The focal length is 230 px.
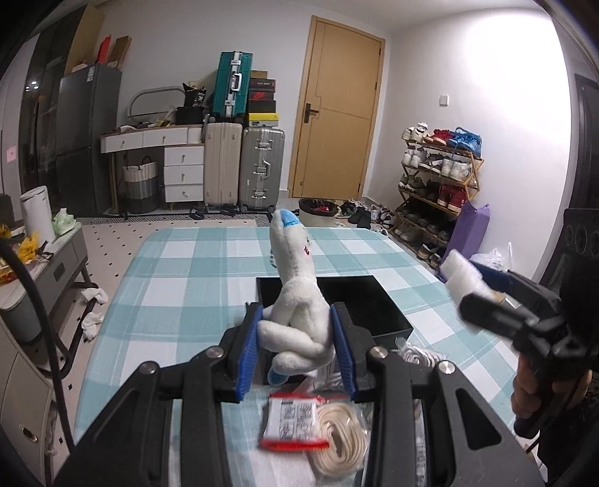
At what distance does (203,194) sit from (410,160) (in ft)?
5.64

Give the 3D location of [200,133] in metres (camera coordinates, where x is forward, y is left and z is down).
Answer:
(1.565, 0.790, -0.932)

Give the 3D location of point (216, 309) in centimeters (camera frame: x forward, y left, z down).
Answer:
(32.9, 12.4, 9.3)

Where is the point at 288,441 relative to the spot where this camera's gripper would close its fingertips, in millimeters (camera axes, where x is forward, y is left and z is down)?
(22, 8, 136)

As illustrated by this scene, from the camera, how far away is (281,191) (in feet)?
8.04

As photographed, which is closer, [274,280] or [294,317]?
[294,317]

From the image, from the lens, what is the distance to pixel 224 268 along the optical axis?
0.43m

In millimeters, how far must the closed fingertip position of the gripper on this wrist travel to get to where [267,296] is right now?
166

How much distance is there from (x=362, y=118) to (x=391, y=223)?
1293mm

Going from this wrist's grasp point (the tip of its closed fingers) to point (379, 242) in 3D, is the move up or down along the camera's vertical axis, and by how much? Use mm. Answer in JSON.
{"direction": "up", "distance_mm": 55}

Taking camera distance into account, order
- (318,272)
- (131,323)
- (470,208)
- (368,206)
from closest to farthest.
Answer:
(131,323) → (318,272) → (470,208) → (368,206)

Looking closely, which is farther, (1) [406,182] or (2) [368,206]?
(2) [368,206]

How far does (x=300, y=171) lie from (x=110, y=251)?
6.522ft

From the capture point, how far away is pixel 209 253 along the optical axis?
1.543 feet

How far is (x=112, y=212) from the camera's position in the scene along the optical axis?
1.59 m

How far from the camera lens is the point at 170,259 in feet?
1.39

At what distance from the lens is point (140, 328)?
0.26 meters

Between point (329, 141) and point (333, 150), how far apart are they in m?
0.12

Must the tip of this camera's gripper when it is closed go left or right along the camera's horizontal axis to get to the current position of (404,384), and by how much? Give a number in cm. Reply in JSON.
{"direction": "right", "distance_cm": 3.5}

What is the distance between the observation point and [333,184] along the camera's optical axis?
259.4 centimetres

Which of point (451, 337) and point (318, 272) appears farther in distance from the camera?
point (318, 272)

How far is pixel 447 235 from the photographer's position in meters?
1.36

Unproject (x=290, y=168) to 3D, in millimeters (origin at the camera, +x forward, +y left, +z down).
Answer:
(2362, 80, -871)

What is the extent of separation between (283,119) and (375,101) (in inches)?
44.06

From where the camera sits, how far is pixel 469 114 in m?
1.16

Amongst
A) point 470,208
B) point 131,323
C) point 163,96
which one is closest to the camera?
point 131,323

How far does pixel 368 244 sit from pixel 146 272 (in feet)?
1.81
